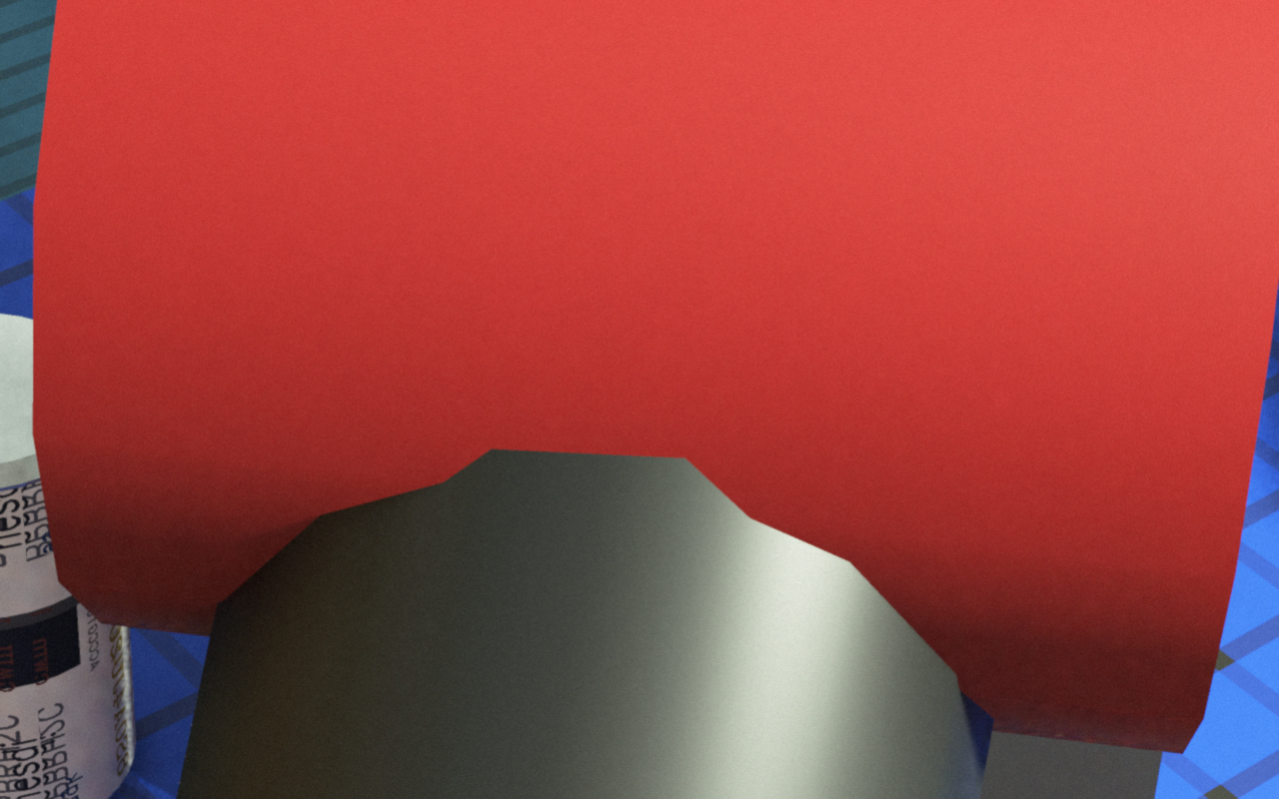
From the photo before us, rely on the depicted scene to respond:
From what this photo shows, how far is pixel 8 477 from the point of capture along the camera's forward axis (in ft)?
2.96

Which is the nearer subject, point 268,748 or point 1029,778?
point 268,748

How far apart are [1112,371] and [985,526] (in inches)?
0.75

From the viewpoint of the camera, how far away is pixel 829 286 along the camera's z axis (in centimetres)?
34.1

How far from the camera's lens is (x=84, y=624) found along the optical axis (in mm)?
941

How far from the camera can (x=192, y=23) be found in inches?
13.62

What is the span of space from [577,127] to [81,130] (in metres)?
0.04

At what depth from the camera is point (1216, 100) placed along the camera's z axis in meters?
0.34

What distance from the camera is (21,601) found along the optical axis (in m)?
0.92

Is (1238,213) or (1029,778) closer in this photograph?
(1238,213)

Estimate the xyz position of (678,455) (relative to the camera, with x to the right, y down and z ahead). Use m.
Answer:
(0.004, 0.005, 0.350)

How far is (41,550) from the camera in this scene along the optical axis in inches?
36.10

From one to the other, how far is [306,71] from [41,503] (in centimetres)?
57.6

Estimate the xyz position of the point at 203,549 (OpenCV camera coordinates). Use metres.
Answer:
(-0.041, 0.014, 0.367)

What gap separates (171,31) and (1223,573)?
0.10m

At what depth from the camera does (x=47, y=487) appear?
0.36 m

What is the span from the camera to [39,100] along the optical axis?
2378 mm

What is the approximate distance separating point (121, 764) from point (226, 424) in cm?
64.3

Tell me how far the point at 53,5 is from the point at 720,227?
2163mm

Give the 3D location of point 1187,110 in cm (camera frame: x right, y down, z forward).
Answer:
(4.8, -2.5, 33.9)

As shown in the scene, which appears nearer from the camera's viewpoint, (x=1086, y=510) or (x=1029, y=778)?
(x=1086, y=510)
